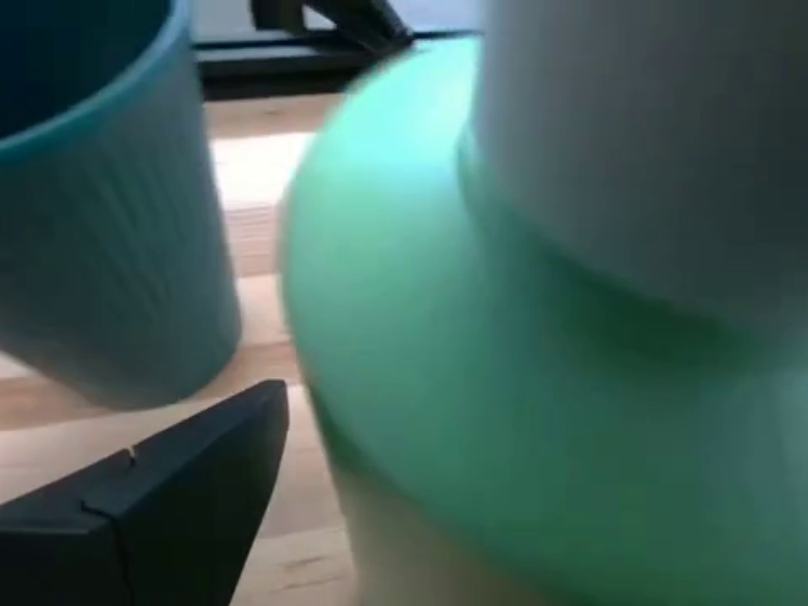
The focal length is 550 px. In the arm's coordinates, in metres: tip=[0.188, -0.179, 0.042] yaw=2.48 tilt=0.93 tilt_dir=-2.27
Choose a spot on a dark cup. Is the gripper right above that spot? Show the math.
Dark cup: at (58, 241)
Where the gripper would land: (468, 480)
Gap right in the picture ~ -0.075 m
Gap up in the picture ~ 0.013 m
Picture right, in the arm's axes = (cos(yaw), sin(yaw)) = (cos(2.48), sin(2.48)) = (-0.789, 0.614)
Picture up, in the arm's axes = (-sin(yaw), cos(yaw)) = (-0.614, -0.789)
Move = gap right * picture right + gap up * picture up = -0.075 * (-0.789, 0.614) + 0.013 * (-0.614, -0.789) = (0.051, -0.056) m
Goal = tip + move = (0.188, -0.179) + (0.051, -0.056) = (0.239, -0.235) m
Length of the move = sqrt(0.051**2 + (-0.056)**2) = 0.076 m
Lined up (within 0.02 m)? 0.076 >= 0.02, so no
